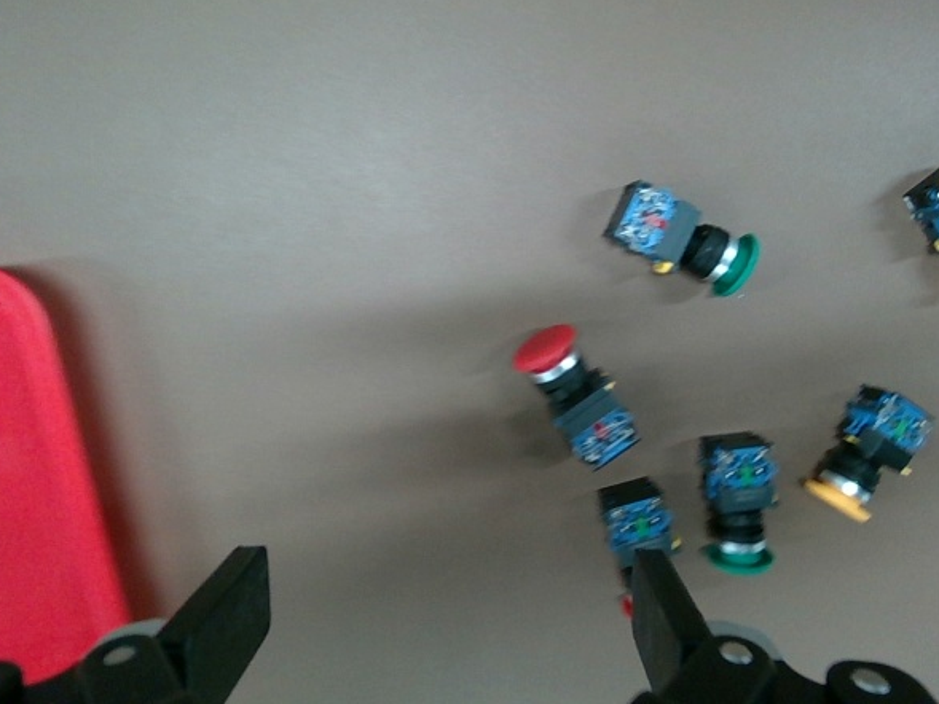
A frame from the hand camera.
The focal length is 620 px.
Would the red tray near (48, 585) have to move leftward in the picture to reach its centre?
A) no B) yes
A)
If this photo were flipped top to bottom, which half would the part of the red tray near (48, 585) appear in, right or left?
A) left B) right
A)
